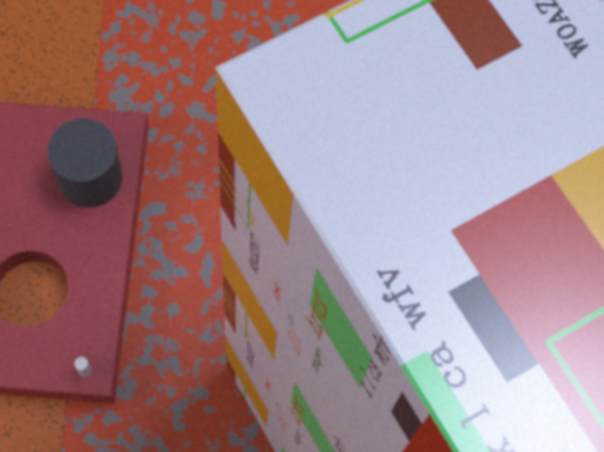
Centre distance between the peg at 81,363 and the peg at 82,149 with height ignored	7.8 cm
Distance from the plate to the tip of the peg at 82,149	2.9 cm
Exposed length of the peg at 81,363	1.2 cm
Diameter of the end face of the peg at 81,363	0.5 cm
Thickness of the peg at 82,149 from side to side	2.6 cm
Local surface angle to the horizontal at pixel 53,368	0 degrees
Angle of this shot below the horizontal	70 degrees
